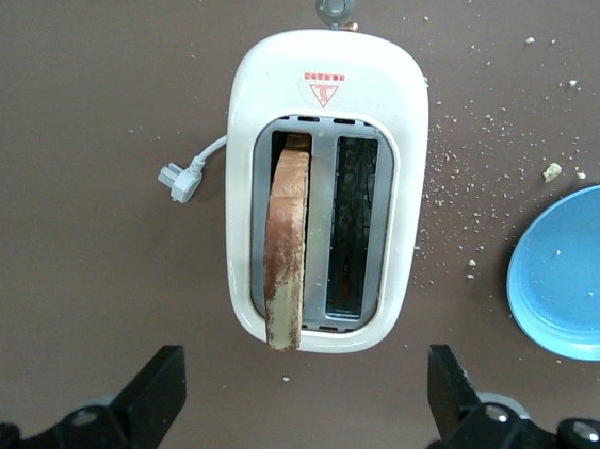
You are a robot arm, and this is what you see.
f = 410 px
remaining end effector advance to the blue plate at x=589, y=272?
264 mm

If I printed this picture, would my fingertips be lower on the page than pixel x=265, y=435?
no

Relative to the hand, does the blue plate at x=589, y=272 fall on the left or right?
right

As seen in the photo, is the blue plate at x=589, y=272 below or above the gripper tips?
above

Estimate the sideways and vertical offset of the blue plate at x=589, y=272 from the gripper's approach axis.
right by 279 mm, down by 39 mm

